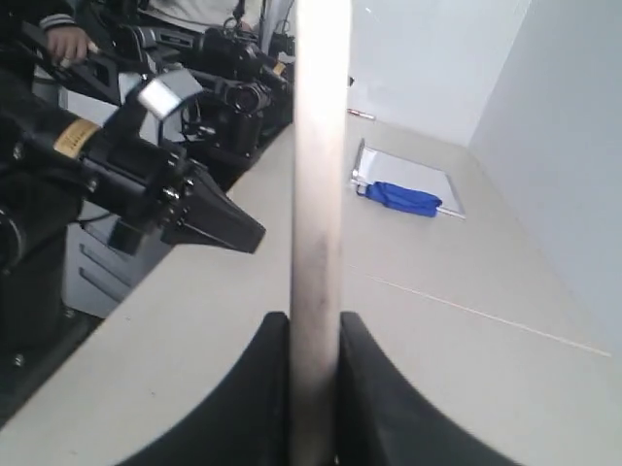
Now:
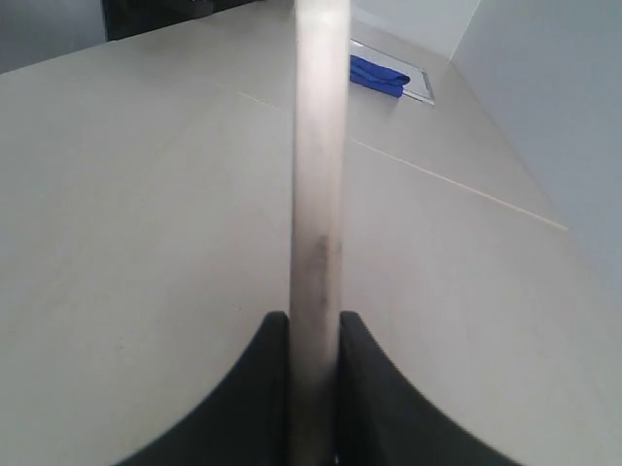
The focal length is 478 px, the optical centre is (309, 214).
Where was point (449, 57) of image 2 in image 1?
[466, 145]
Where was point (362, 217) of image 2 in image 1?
[439, 391]
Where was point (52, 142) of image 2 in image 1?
[187, 367]
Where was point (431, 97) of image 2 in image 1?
[460, 210]
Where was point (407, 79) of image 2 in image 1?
[440, 201]
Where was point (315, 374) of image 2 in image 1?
moved
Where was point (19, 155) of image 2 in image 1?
[170, 391]
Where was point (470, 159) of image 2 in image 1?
[512, 286]
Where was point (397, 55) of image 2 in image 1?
[419, 160]
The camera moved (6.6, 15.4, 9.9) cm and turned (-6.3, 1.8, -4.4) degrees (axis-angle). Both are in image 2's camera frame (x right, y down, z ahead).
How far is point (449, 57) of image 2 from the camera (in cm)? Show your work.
Match in image 1: (466, 145)
Lens distortion: small
With the camera's turn undone = (466, 145) rotated by (6.3, -1.8, 4.4) degrees = (459, 103)
Disparity in y = 103 - 57 = 46 px
Pixels from centre = 103 - 214 = -111 px
Depth = (focal length · move down - pixels from centre · move ahead) / disparity = (478 · 15.4 - (-111) · 9.9) / 46 = (7361.2 - (-1098.9)) / 46 = 8460.1 / 46 = 183.9 cm
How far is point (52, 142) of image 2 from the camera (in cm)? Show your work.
Match in image 1: (187, 367)
Lens distortion: small
With the camera's turn undone = (187, 367) rotated by (6.3, -1.8, 4.4) degrees = (165, 302)
Disparity in y = 302 - 142 = 160 px
Pixels from centre = 302 - 214 = 88 px
Depth = (focal length · move down - pixels from centre · move ahead) / disparity = (478 · 15.4 - 88 · 9.9) / 160 = (7361.2 - 871.2) / 160 = 6490 / 160 = 40.6 cm
